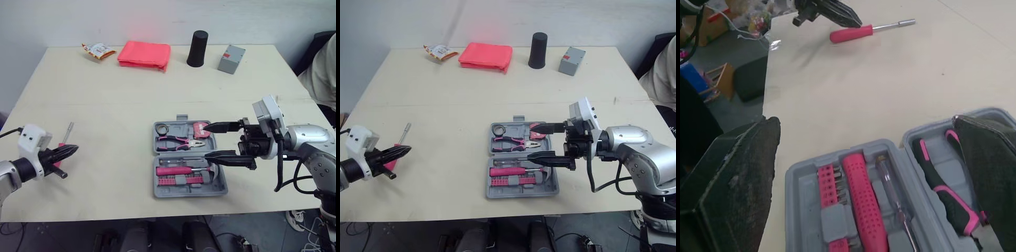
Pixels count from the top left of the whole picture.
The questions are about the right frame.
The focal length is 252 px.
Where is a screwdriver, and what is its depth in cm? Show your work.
Location: (857, 33)
Edges: (829, 38), (913, 19)
Size in pixels = sqrt((913 - 829)^2 + (38 - 19)^2) = 86 px
Real size ≈ 17.1 cm
Distance = focal length * real size / size in pixels = 252 * 17.1 / 86 = 50.1 cm
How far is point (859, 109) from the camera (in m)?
0.343
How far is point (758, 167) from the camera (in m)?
0.077
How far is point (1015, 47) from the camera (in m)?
0.383
